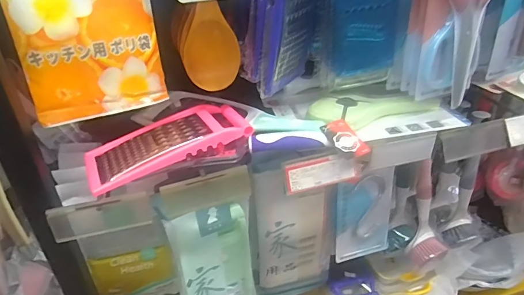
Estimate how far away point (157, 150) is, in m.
0.479
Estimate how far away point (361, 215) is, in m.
0.635
